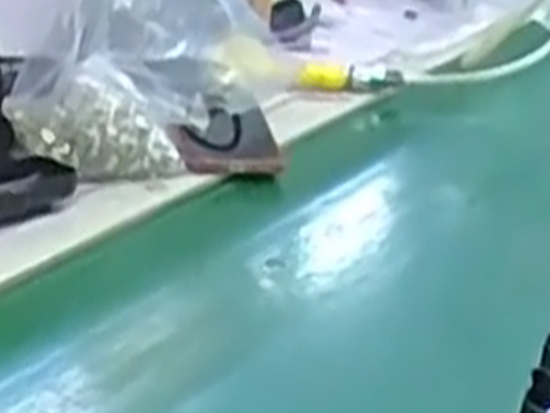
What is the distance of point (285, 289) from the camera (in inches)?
40.68

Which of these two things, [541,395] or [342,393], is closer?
[541,395]

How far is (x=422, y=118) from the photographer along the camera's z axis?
3.986ft

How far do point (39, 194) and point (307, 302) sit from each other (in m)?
0.243

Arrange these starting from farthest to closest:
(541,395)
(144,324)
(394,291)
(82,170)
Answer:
(394,291) → (82,170) → (144,324) → (541,395)

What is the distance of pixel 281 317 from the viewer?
1.038 m

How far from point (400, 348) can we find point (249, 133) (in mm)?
218

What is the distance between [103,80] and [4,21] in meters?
1.107

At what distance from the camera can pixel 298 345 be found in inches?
41.44

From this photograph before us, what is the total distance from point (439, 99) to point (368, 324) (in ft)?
0.859

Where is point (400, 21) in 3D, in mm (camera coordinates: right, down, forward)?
(137, -203, 1450)

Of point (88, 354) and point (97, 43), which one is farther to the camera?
point (97, 43)

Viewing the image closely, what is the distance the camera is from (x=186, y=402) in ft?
2.455

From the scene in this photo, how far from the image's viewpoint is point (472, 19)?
1.448 meters

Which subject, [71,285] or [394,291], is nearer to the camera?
[71,285]

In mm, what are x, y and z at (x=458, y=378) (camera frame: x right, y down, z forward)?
(149, 140, 1082)

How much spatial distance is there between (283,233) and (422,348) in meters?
0.151

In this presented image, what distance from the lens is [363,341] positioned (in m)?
1.063

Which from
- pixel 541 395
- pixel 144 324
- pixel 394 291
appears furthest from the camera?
pixel 394 291

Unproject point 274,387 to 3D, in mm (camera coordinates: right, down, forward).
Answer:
(-1, 144, 1047)

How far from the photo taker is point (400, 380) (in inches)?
42.43

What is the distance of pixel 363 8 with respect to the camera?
1.492 metres

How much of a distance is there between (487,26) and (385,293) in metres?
0.474
